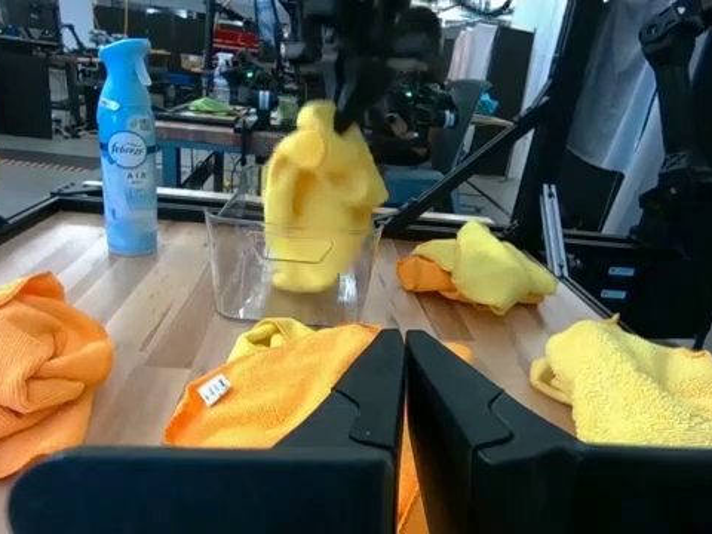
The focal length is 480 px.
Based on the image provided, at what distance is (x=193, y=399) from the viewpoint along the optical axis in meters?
0.33

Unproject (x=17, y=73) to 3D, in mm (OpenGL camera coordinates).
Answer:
(-3108, 1776, -4426)

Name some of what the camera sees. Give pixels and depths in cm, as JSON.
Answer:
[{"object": "basket", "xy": [242, 275], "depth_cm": 46.3}]

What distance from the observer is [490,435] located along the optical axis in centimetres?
6.2

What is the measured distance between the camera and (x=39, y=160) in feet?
14.13

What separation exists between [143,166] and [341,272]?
276mm

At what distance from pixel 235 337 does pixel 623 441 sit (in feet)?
1.06

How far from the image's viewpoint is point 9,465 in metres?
0.28

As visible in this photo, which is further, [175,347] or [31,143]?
[31,143]

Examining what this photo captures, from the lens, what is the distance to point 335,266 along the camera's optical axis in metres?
0.47

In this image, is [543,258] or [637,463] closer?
[637,463]

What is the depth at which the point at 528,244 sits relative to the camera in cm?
78.8

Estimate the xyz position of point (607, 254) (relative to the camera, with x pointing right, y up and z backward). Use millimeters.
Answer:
(431, 22, -813)

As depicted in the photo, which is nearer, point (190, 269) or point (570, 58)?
point (190, 269)

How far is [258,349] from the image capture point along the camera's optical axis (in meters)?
0.37

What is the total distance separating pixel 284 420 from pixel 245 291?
0.19m

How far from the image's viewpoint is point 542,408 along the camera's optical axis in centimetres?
39.6

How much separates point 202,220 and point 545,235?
1.754ft
